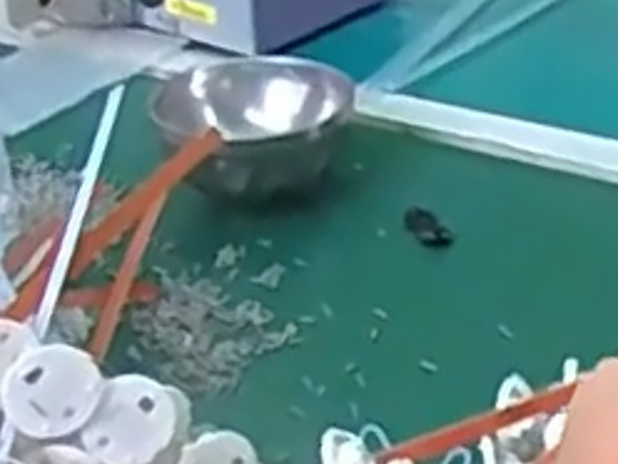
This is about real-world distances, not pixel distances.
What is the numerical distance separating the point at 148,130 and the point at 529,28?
41.9 centimetres

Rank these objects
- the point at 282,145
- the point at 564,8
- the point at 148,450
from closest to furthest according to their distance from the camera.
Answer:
the point at 148,450 → the point at 282,145 → the point at 564,8

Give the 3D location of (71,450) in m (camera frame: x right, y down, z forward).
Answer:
(-0.097, 0.089, 0.587)

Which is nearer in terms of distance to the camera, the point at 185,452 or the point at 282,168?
the point at 185,452

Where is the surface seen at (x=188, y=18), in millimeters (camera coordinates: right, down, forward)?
(-96, -169, 1140)

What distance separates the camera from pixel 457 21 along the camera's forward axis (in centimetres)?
117.3

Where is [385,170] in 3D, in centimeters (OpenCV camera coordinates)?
(4.9, -4.0, 94.8)

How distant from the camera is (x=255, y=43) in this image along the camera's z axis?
1099 millimetres

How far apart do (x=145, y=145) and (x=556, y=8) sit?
46.7 centimetres

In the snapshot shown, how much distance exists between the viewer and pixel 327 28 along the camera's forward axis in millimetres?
1173

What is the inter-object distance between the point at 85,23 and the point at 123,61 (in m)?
0.059

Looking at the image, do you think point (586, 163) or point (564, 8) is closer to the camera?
point (586, 163)

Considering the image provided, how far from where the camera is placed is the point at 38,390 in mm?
570

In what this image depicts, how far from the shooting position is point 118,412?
585 millimetres

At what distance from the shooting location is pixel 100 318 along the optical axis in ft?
2.487

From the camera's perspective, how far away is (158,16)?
3.778ft

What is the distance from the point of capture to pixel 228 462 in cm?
62.7

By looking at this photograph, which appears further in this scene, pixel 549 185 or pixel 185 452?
pixel 549 185

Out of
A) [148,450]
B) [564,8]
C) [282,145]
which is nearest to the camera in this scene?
[148,450]

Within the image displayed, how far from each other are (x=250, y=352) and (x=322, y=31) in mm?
465

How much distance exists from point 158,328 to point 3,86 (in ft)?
1.321

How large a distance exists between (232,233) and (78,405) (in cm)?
31.9

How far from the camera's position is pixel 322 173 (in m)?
0.905
